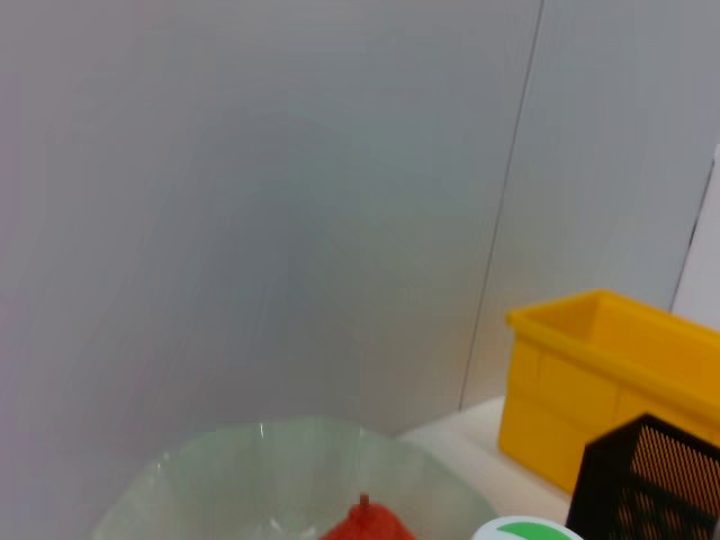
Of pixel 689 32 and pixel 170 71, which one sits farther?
pixel 689 32

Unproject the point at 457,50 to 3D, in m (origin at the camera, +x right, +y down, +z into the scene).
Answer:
(0.070, -0.148, 0.458)

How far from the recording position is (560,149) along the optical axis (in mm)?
579

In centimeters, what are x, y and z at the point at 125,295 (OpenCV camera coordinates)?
(-11.8, 1.2, 35.7)

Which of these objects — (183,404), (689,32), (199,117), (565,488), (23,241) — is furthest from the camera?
(689,32)

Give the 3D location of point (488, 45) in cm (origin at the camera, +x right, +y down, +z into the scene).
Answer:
(9.4, -15.8, 47.7)

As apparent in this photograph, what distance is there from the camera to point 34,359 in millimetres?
337

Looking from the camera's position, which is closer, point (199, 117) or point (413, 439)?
point (199, 117)

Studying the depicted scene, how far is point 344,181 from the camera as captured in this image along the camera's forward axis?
430 millimetres

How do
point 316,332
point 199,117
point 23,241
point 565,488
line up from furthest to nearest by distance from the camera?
1. point 565,488
2. point 316,332
3. point 199,117
4. point 23,241

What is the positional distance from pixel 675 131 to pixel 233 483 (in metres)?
0.572

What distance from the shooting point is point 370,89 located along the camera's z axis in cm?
41.9

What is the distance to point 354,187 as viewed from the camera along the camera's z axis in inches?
17.21

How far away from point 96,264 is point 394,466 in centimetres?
21.8

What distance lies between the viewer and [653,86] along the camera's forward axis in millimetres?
650

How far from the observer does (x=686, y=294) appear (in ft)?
2.775

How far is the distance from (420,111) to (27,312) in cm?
26.6

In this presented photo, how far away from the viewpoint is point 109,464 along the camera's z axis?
15.20 inches

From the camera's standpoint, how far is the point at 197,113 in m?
0.348

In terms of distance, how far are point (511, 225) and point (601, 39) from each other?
16.8 centimetres

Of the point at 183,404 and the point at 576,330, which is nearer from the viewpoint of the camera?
the point at 183,404

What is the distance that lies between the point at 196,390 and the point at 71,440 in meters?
0.073

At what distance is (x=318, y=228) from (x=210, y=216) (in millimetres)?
78
